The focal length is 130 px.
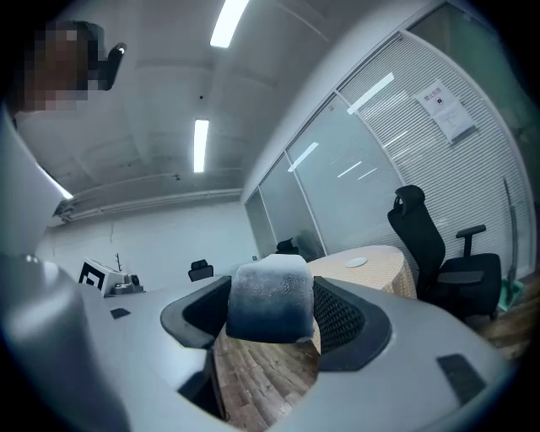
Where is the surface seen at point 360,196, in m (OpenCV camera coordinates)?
(0.899, -0.193, 1.113)

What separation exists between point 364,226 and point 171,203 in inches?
160.39

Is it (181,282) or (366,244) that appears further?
(181,282)

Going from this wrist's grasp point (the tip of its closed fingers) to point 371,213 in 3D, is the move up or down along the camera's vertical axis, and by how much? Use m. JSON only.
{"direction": "up", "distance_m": 0.077}

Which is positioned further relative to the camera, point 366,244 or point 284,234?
point 284,234

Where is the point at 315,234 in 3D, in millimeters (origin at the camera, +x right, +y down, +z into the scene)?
(610, 256, 1684)

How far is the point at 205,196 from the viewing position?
2.97 metres

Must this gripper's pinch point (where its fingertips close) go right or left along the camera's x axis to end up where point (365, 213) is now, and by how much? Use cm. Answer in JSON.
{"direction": "right", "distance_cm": 94.9}

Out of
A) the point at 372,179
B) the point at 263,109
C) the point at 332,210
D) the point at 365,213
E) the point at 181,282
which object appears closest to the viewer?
the point at 372,179

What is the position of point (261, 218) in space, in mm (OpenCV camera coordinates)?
(-214, 79, 2879)

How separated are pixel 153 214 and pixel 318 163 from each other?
12.824 feet

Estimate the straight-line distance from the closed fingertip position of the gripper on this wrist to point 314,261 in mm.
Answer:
1337

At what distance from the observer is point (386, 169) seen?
862mm

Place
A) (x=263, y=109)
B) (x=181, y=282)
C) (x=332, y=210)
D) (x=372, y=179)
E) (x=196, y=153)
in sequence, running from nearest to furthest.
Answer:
(x=372, y=179), (x=332, y=210), (x=196, y=153), (x=263, y=109), (x=181, y=282)

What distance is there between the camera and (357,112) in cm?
91.7

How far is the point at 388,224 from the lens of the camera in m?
0.92

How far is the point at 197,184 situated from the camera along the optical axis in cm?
319.4

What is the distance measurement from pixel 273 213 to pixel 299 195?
2.513 ft

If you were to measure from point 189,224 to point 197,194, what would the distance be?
2.672ft

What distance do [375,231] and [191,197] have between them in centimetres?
347.2

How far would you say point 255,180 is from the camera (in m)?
2.79

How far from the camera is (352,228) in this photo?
1.24m

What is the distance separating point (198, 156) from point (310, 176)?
1884 mm

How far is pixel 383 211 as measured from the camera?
94.4cm

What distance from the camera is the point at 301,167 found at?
1694 millimetres

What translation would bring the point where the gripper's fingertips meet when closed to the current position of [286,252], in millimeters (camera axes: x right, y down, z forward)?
(245, 505, 1754)
